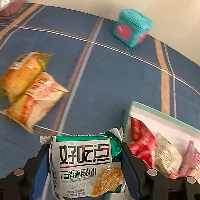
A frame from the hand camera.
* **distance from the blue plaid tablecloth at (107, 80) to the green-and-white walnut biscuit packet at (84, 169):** 21 cm
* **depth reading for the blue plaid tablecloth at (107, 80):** 28 cm
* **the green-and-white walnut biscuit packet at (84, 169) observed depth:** 10 cm
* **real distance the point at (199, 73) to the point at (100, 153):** 54 cm
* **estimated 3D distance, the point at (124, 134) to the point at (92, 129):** 5 cm
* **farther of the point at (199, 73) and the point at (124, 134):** The point at (199, 73)
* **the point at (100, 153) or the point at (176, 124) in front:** The point at (100, 153)
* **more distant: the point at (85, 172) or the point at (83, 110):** The point at (83, 110)
